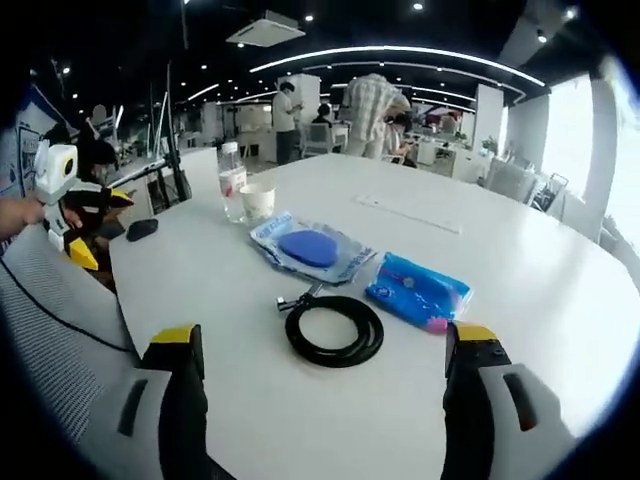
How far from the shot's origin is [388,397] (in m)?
0.155

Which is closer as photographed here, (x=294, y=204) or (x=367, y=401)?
(x=367, y=401)

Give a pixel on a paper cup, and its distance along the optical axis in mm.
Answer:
(257, 202), 389 mm

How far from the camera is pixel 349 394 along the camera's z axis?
16.2 centimetres

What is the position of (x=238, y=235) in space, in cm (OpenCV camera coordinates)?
(-17.3, -0.2, 40.8)

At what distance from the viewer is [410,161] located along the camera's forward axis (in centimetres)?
257.6

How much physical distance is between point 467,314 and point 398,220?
28.2 centimetres

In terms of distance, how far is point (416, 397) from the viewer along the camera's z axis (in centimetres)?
15.0

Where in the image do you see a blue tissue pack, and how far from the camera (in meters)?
[417, 291], 0.258 meters

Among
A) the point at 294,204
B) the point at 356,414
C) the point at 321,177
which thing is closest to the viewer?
the point at 356,414

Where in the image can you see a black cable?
[332,329]

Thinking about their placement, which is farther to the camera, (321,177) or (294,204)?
(321,177)

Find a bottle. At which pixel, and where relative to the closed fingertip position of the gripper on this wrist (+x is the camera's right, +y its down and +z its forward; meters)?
(232,182), offset (-0.199, -0.167, 0.271)

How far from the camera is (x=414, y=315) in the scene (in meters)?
0.236

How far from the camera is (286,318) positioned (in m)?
0.236

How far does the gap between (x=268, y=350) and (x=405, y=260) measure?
205 mm

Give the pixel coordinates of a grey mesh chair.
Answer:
[45,331]

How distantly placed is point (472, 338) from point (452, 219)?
0.503 meters

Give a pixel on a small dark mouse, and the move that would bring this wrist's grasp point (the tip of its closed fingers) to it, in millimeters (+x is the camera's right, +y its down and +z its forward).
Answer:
(143, 227), offset (-466, -78, 264)

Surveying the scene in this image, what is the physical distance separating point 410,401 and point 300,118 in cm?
408.7

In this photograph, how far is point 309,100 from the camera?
441.8cm

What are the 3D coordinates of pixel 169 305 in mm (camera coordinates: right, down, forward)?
(-228, 102, 240)

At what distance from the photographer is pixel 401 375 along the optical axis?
175 millimetres
